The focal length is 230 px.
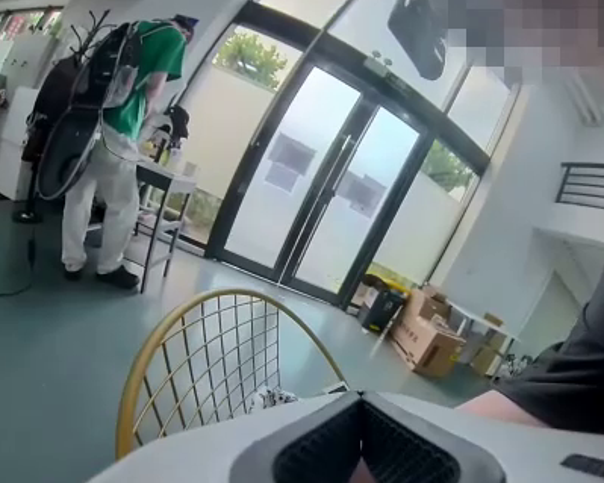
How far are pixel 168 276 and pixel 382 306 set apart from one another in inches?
83.28

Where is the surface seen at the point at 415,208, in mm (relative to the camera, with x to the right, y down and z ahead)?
(1357, -447, 2583)

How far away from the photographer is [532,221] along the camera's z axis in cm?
231.3

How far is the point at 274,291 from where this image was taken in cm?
240.5

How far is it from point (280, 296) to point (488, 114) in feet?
12.062

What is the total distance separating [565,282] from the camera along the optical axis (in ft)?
8.156

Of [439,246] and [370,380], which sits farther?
[439,246]

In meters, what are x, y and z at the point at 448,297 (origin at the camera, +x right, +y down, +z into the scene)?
(1.865, 0.684, 2.468)

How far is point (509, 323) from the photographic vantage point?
8.368ft

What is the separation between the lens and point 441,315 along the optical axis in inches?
83.14

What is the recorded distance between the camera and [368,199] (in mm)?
2551

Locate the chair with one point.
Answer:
[200, 349]

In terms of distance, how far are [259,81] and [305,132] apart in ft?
2.528

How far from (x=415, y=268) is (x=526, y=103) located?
2.969m

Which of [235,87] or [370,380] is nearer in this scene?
[370,380]

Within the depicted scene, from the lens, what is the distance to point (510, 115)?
233.4 centimetres

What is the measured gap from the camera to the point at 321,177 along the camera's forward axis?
2.486 metres
